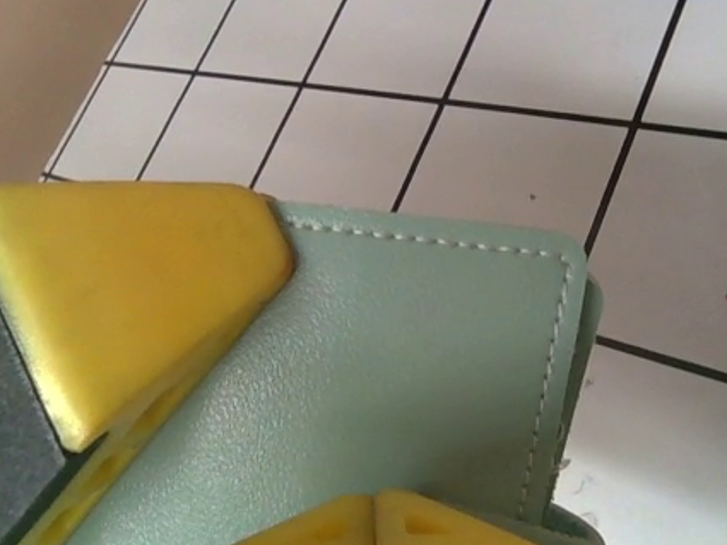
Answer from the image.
| viewer distance to the green card holder @ [396, 381] | 9.2 cm. |
| lens-to-pixel [642, 501] distance | 24.5 cm. |
| nearest pick (pixel [286, 128], pixel [471, 402]) | Pixel [471, 402]. |
